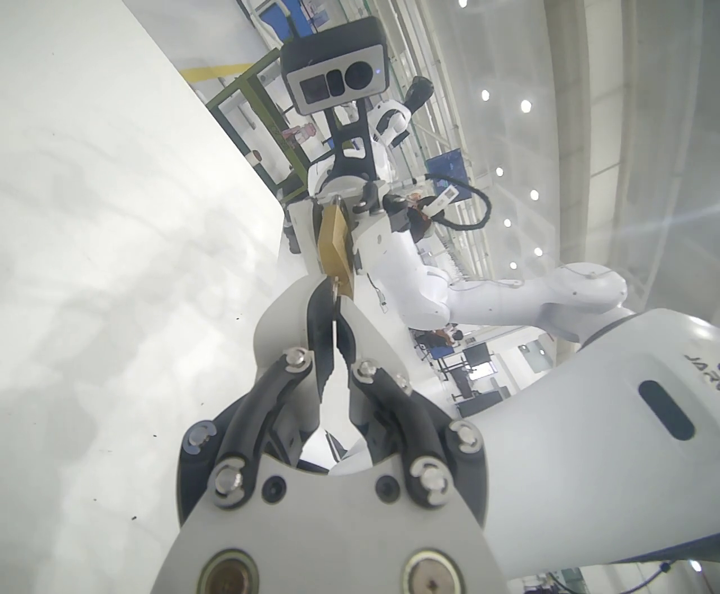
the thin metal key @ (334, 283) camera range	13.0cm
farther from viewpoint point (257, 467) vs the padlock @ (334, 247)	the padlock @ (334, 247)
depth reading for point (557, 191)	414.5cm
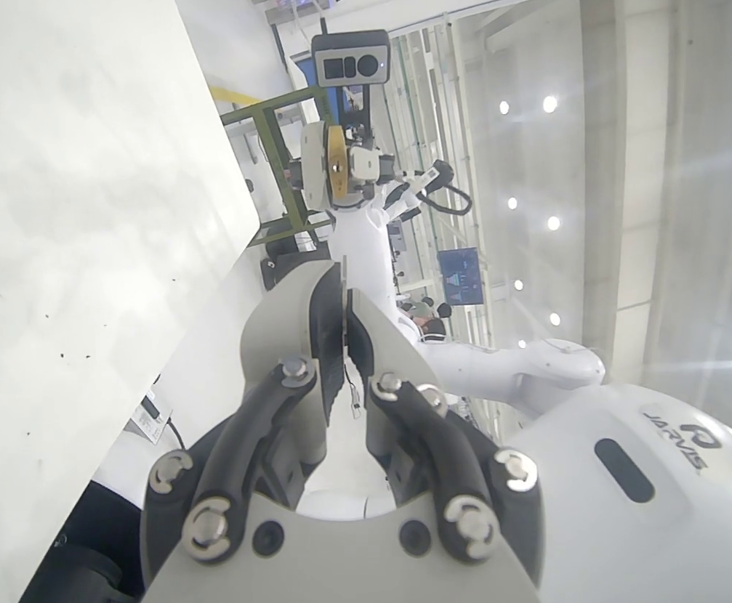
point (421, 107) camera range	493.2cm
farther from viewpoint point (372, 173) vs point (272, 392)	point (372, 173)
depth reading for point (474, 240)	552.1cm
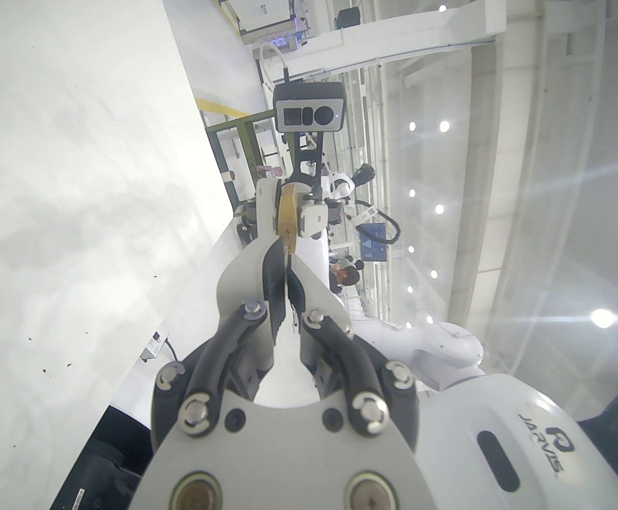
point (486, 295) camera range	423.3cm
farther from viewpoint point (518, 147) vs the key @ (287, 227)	point (518, 147)
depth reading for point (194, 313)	145.2cm
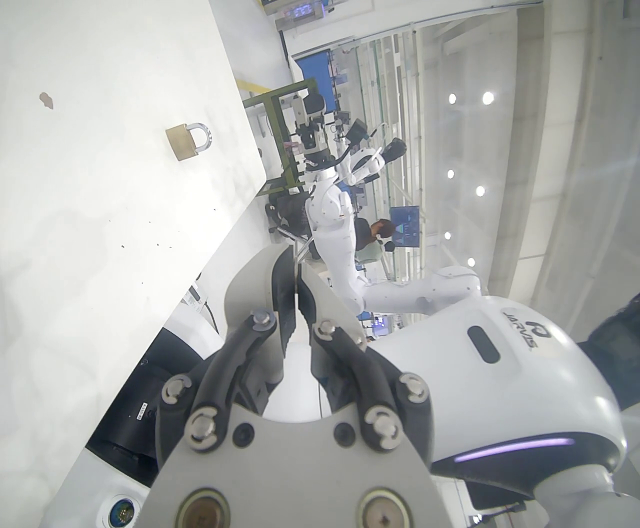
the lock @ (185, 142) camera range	34.4cm
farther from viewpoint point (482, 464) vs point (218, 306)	point (218, 306)
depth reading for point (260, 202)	248.3cm
